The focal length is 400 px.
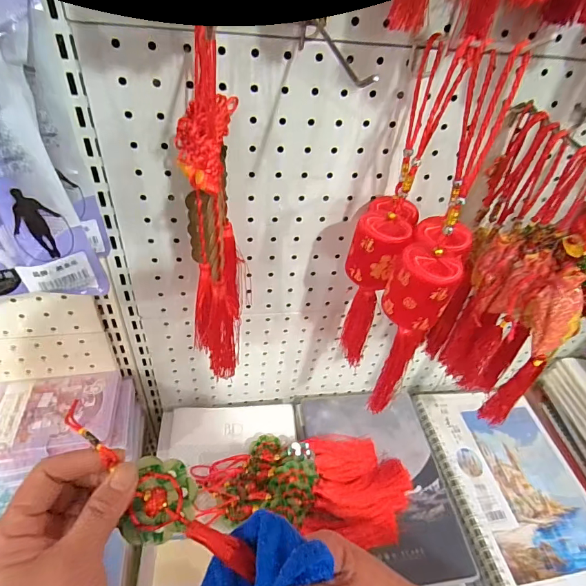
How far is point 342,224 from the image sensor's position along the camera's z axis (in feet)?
1.405

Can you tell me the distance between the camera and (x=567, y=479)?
0.610 m

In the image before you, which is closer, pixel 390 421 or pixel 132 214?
pixel 132 214

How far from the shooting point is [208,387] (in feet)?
1.972

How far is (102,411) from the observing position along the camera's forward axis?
0.485 meters

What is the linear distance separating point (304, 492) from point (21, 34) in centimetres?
51.1

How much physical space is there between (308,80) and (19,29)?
197 millimetres

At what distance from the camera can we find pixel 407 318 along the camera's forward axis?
0.323 meters

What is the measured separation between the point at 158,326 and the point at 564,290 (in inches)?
16.49

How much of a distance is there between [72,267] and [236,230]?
6.16 inches

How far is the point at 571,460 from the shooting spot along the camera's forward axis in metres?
0.656

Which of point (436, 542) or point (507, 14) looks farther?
point (436, 542)

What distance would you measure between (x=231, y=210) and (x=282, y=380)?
0.312m

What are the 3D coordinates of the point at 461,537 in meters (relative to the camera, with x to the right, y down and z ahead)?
(0.213, 0.309, 0.511)

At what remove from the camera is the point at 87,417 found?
473 millimetres

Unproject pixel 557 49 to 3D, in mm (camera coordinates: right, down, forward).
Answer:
(222, -204, 339)

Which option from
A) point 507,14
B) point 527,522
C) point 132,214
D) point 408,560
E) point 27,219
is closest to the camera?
point 27,219

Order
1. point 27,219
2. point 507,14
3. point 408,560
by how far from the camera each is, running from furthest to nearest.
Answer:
1. point 408,560
2. point 507,14
3. point 27,219

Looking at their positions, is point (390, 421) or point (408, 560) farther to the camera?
point (390, 421)

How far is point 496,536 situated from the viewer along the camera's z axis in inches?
20.79

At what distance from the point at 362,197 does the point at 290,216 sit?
0.246 feet

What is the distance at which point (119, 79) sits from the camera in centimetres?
30.6

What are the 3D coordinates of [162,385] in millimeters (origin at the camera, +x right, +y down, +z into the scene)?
(-186, 132, 576)
